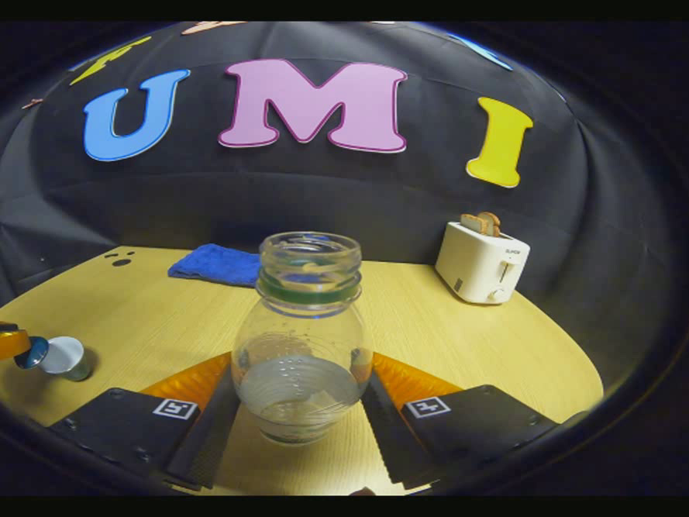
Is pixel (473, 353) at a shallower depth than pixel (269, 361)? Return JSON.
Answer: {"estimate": false}
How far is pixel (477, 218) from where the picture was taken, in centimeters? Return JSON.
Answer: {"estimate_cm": 49.8}
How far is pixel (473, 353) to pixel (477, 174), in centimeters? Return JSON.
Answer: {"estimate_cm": 45.1}
